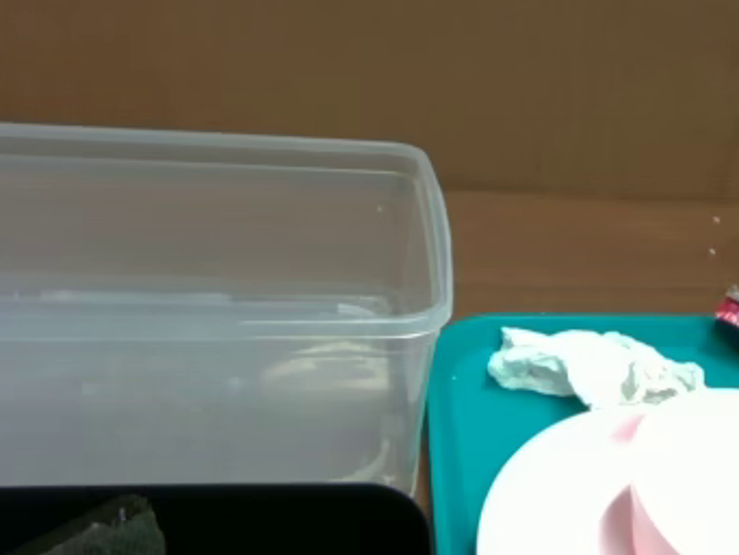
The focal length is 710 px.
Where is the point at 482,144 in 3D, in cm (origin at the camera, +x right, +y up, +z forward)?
(9.8, 11.5, 60.4)

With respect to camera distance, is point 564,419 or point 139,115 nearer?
point 564,419

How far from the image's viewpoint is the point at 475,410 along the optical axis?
0.364 m

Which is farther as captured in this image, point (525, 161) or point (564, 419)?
point (525, 161)

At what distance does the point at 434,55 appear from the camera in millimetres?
569

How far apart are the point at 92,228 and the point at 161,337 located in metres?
0.197

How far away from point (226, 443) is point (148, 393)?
39mm

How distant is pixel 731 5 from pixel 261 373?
1.611 feet

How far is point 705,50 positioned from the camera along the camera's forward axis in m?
0.547

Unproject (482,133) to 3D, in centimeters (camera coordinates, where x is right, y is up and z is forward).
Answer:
(9.7, 12.4, 60.0)

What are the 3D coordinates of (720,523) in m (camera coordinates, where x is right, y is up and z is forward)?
(0.139, -0.099, 0.259)

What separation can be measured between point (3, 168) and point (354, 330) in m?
0.251

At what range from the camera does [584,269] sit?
500 millimetres

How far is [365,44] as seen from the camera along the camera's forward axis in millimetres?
570

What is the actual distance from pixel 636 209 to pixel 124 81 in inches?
17.22

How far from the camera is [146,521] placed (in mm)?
98

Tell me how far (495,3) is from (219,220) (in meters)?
0.285

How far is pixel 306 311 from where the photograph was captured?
1.414 ft

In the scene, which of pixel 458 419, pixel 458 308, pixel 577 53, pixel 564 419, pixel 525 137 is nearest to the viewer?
pixel 564 419

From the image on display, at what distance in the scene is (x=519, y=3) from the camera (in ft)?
1.776

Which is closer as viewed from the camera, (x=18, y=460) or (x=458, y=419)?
(x=18, y=460)

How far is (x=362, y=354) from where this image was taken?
10.09 inches

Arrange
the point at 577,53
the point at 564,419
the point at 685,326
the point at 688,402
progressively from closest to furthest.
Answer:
1. the point at 688,402
2. the point at 564,419
3. the point at 685,326
4. the point at 577,53
